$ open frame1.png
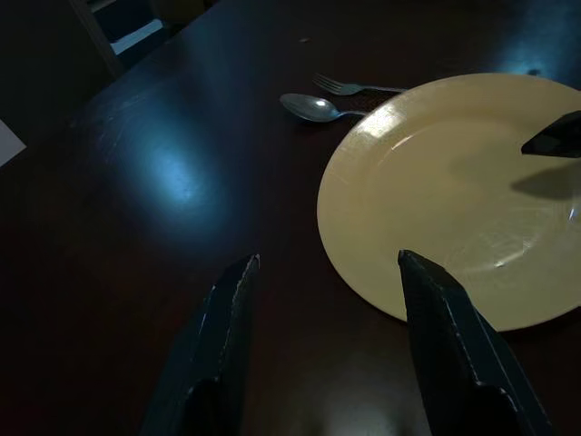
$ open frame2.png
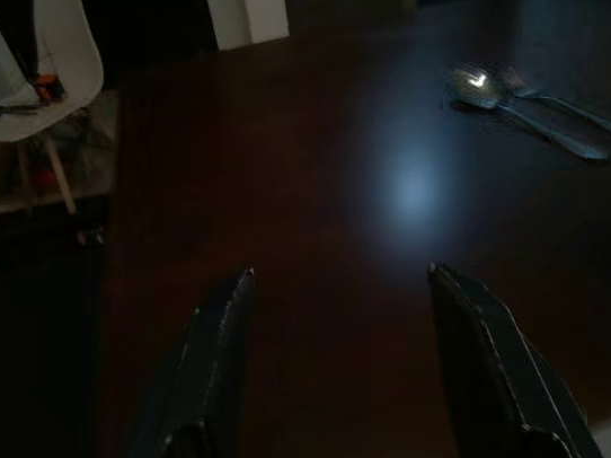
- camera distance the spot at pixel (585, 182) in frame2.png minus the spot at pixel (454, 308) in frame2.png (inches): 9.9
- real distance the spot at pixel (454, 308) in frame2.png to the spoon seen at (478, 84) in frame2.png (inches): 16.2
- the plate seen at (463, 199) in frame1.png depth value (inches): 10.2
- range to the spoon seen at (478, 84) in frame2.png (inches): 17.6
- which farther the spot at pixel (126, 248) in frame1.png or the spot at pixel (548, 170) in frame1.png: spot at pixel (126, 248) in frame1.png
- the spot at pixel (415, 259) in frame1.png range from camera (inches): 4.1
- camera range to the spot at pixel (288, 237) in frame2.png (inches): 13.2
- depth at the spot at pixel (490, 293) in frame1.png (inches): 8.2
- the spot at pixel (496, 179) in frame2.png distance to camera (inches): 14.1
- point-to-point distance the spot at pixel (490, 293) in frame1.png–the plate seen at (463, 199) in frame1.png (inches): 3.0
